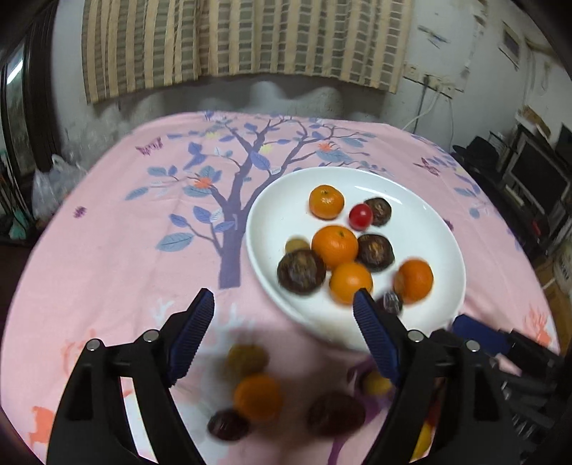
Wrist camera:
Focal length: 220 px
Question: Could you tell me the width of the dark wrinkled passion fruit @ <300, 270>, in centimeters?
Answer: 4.0

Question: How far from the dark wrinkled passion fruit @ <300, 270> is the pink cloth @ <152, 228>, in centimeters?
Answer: 18.9

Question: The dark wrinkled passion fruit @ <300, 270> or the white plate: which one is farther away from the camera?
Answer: white plate

